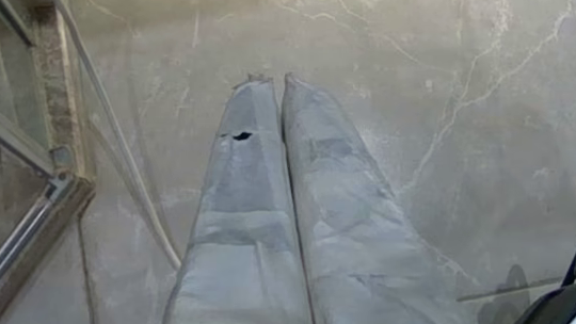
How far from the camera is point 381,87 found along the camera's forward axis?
2.256 feet

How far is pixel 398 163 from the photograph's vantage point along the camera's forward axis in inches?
26.43

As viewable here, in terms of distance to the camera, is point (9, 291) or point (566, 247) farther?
point (566, 247)

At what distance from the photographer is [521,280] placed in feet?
2.159

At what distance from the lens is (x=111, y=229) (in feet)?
2.051

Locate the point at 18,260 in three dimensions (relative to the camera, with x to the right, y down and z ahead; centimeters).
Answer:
(-23.3, 8.5, 57.2)

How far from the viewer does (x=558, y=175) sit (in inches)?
26.98

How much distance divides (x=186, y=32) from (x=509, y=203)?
0.351 metres

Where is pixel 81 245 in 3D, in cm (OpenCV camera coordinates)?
(-19.2, 7.7, 61.6)

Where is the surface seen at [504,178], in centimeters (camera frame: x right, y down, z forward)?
(19.9, 1.5, 67.9)

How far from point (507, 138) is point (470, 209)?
0.081m

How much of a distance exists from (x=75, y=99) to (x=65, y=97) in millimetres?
11

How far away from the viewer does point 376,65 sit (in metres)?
0.692

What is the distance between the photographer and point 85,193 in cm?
61.6

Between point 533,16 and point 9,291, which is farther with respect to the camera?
point 533,16

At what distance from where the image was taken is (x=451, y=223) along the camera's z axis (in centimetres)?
66.3

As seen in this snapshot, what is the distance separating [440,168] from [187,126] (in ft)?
0.801

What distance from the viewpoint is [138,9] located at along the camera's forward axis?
682 millimetres

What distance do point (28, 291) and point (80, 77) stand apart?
20.9 cm

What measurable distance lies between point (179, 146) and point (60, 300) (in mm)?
178
